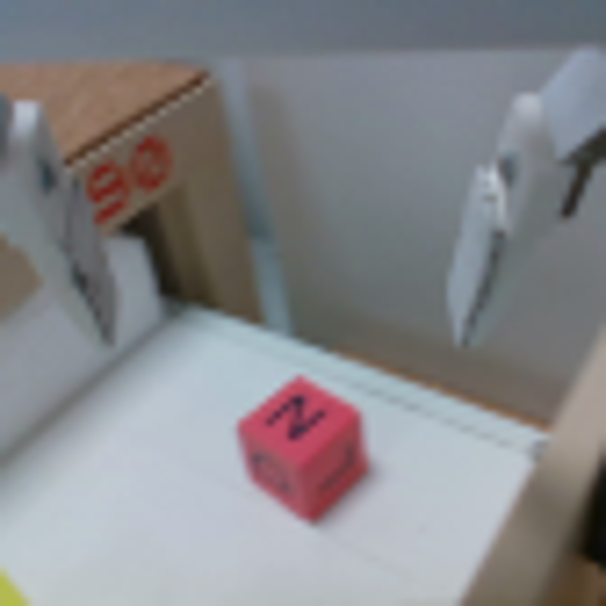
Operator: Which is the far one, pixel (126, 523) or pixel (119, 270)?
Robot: pixel (119, 270)
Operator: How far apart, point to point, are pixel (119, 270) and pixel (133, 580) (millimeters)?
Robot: about 148 millimetres
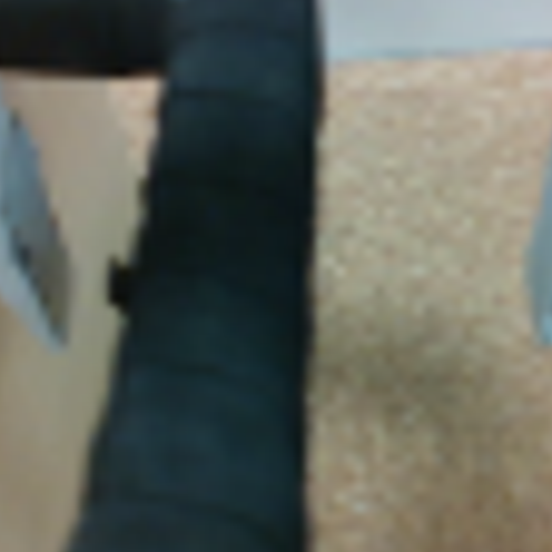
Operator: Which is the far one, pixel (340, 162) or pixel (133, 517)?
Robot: pixel (340, 162)
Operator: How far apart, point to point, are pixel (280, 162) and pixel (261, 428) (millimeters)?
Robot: about 47 millimetres
